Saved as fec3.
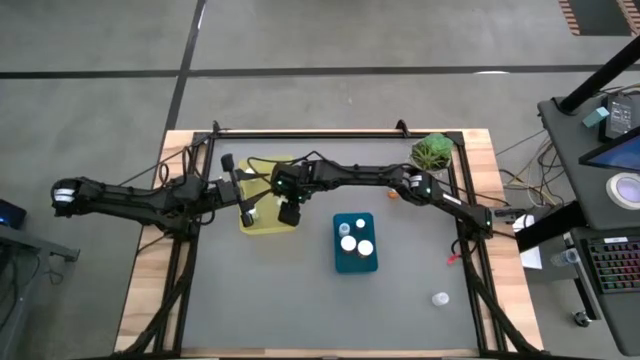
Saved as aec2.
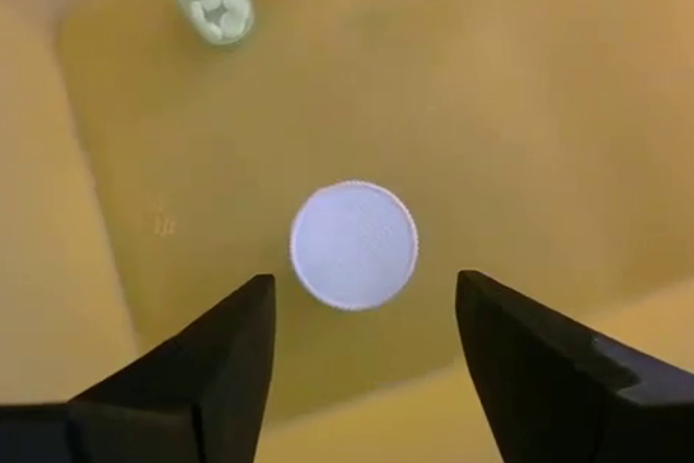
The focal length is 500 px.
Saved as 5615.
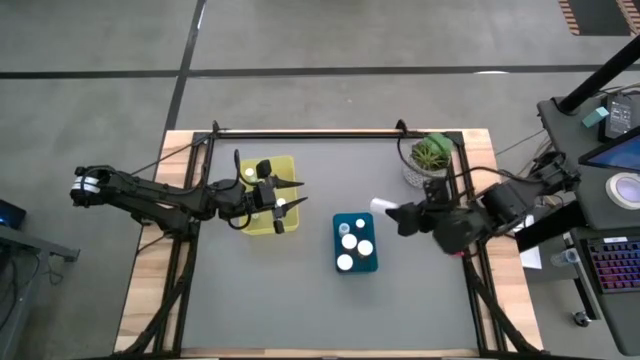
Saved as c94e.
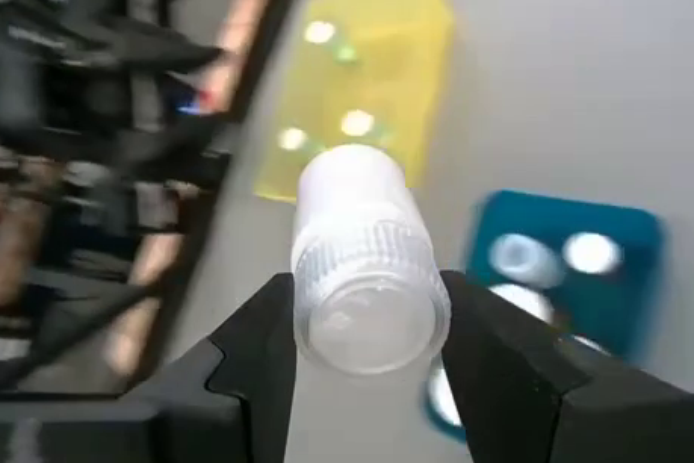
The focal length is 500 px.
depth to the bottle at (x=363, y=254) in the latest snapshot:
94 mm
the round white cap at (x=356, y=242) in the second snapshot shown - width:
25 mm
